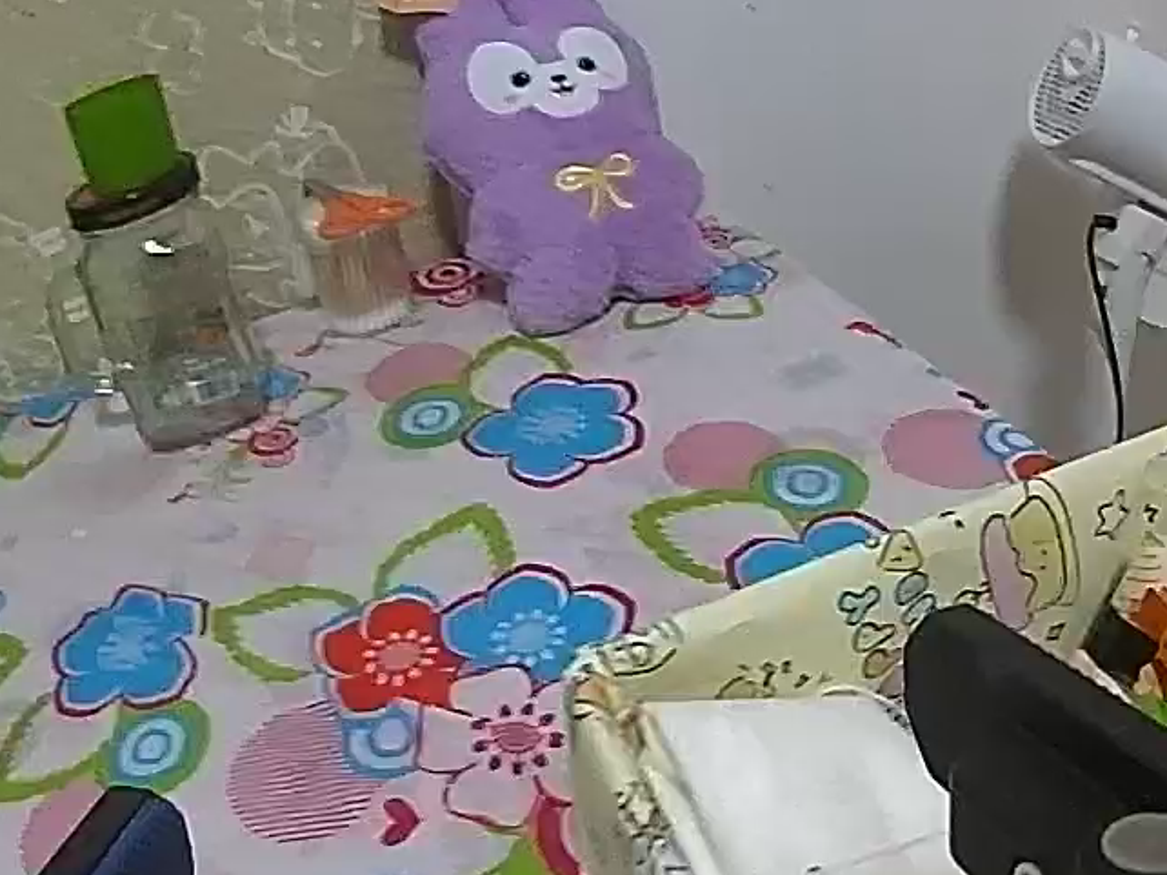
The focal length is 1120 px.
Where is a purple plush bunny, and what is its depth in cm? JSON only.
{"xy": [537, 99], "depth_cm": 58.4}
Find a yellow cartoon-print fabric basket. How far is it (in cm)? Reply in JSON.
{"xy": [1042, 552], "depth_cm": 29.3}
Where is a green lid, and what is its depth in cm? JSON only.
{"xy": [122, 131], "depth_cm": 47.7}
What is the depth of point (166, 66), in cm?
58.4
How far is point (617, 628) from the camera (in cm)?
40.8
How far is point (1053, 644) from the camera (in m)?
0.31
